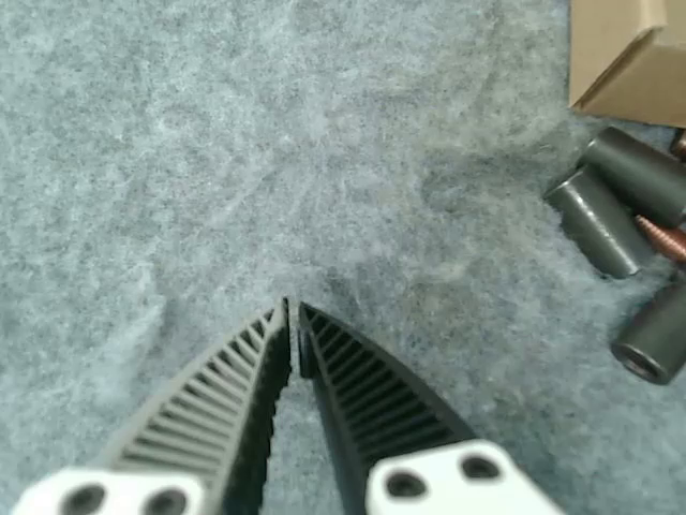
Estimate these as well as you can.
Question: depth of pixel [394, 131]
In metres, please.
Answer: It's roughly 0.168 m from the lens.

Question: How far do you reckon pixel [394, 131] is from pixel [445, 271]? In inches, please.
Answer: The distance is about 2.0 in.

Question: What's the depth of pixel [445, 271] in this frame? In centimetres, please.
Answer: Its depth is about 15.6 cm.

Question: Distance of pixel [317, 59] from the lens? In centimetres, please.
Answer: Looks like 17.6 cm.

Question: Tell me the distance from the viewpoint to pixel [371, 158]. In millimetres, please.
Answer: 168 mm, roughly.

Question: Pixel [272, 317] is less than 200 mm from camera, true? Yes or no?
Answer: yes

